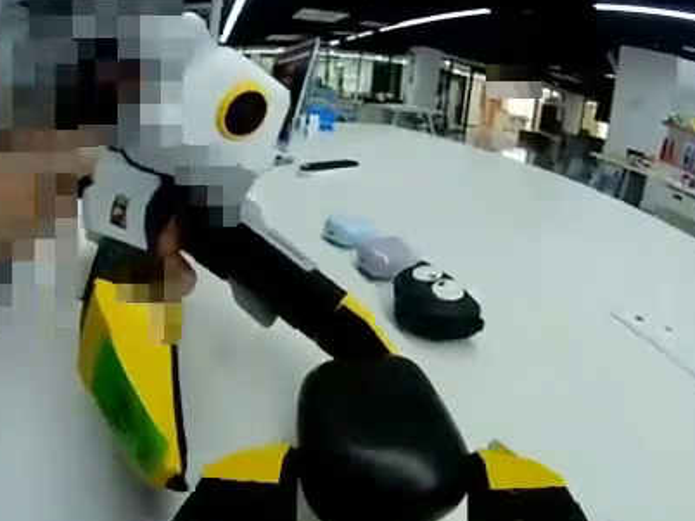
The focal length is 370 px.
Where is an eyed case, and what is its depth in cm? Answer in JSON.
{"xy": [438, 302], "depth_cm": 23.3}
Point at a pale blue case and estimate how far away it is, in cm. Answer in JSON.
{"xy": [350, 229], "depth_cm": 35.1}
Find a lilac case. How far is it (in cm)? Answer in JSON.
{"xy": [386, 257], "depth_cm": 30.2}
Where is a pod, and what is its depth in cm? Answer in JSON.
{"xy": [379, 443], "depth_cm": 9.7}
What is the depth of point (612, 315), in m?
0.29
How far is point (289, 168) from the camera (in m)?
0.64
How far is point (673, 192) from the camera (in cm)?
196.4
